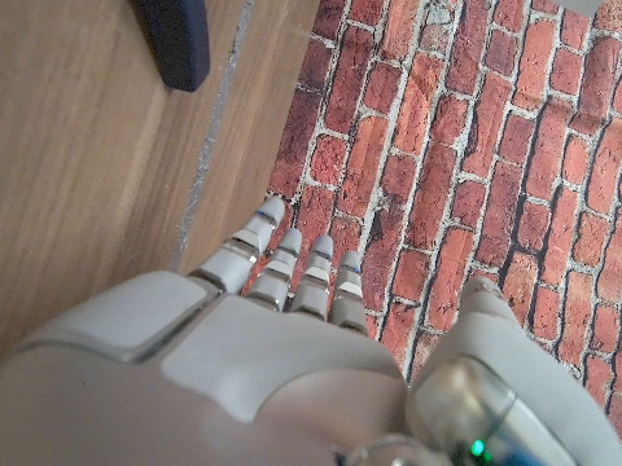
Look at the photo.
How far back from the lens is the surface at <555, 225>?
20.3 inches
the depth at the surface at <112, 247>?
7.6 inches
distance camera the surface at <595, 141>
20.4 inches
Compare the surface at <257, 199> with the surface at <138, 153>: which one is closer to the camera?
the surface at <138, 153>
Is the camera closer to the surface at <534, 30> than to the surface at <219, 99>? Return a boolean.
false
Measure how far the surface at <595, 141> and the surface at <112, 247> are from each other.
30.8 inches
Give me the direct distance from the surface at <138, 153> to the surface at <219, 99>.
4.2 inches
